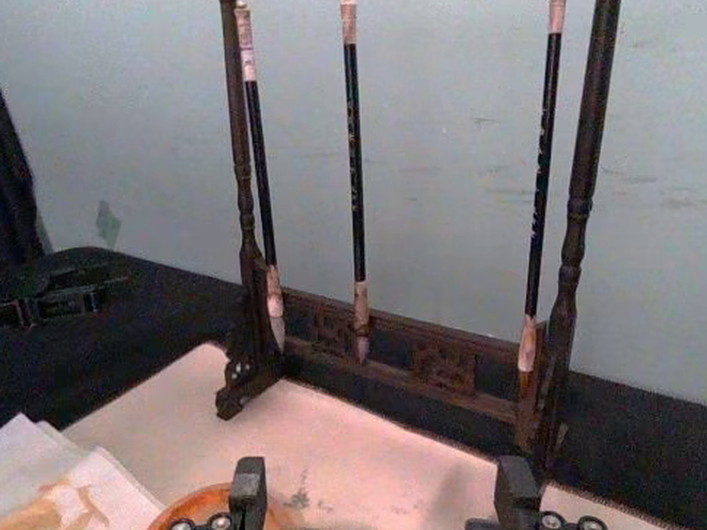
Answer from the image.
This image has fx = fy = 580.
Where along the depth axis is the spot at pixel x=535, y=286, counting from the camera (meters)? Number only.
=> 0.332
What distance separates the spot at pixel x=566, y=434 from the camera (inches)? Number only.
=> 17.4
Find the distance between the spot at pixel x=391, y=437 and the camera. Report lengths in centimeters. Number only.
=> 45.0
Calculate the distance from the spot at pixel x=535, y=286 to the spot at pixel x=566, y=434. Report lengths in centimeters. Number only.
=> 17.5
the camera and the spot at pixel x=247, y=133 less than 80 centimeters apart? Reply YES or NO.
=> YES.
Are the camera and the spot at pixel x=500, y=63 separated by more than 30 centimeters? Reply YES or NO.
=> YES.
